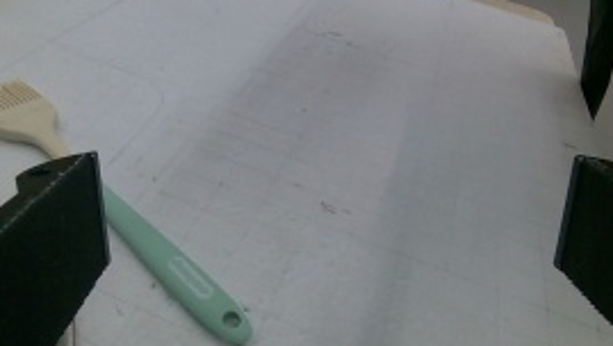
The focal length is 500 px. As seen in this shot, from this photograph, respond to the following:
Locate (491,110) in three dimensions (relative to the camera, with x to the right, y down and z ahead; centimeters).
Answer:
(13.6, -4.7, 37.1)

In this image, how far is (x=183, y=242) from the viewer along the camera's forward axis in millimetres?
224

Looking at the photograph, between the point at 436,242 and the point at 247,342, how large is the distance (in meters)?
0.113

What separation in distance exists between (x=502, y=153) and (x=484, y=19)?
0.775 ft

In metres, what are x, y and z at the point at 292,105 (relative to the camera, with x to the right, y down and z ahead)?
(-0.009, -0.044, 0.322)

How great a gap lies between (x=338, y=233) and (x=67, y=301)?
0.580 ft

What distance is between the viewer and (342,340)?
206 millimetres

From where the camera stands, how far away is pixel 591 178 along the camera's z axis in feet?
0.262

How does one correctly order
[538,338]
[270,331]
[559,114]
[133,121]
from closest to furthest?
[270,331], [538,338], [133,121], [559,114]

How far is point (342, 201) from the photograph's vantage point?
0.266 meters

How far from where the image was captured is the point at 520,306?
0.239m

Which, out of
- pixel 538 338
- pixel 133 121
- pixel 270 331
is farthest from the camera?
pixel 133 121

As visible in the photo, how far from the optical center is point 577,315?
24.3cm

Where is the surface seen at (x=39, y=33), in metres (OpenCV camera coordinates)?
(-0.184, -0.096, 0.326)

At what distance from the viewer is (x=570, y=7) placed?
2606 mm

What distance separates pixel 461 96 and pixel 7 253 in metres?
0.357

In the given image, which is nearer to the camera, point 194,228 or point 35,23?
point 194,228

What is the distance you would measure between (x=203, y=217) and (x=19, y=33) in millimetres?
204

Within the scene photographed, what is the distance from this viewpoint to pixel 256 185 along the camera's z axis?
10.26 inches

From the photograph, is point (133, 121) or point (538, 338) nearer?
point (538, 338)

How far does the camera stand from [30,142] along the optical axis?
0.805 ft

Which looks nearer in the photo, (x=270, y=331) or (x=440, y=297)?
(x=270, y=331)

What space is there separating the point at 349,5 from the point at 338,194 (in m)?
0.259
